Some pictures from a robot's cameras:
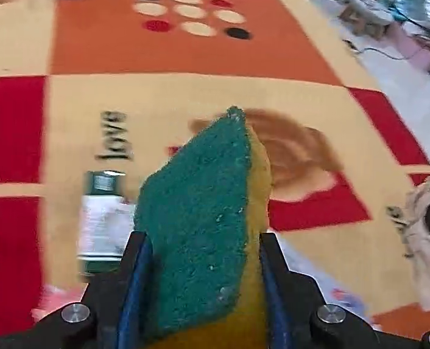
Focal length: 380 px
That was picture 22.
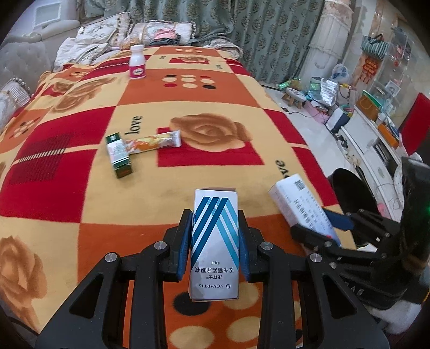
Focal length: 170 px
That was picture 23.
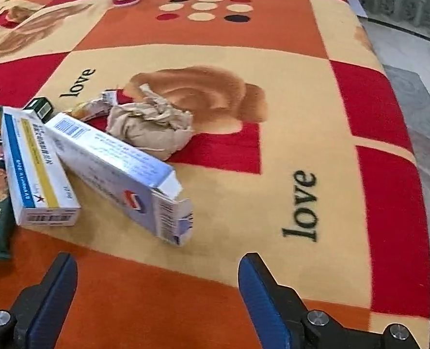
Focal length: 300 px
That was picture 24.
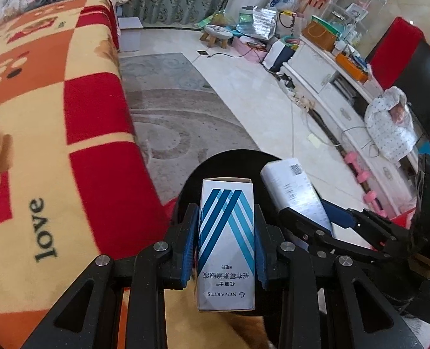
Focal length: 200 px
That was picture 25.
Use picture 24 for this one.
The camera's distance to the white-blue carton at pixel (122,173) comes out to 15.9 cm.
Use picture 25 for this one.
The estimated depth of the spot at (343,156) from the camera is 119.5 cm.
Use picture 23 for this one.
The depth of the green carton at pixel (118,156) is 18.6 cm.
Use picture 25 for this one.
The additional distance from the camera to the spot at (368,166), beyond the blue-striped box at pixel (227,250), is 95.2 cm.
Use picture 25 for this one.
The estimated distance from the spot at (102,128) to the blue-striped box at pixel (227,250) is 17.1 cm.
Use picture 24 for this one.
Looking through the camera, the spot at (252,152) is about 22.5 cm away.
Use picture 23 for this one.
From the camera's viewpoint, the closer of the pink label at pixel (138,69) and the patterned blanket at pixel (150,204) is the patterned blanket.
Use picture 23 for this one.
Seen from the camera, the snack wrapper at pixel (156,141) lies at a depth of 21.9 cm.
